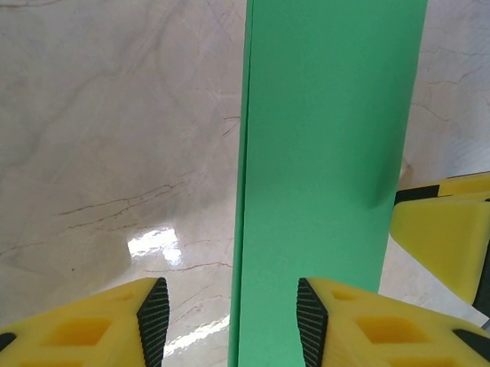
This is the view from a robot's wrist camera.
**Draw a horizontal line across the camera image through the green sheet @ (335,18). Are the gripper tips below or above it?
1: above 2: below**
2

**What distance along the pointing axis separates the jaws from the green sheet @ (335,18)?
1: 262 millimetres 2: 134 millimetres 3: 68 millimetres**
3

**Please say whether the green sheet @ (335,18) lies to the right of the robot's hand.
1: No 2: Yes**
2

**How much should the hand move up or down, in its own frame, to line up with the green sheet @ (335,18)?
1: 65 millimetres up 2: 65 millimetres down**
1

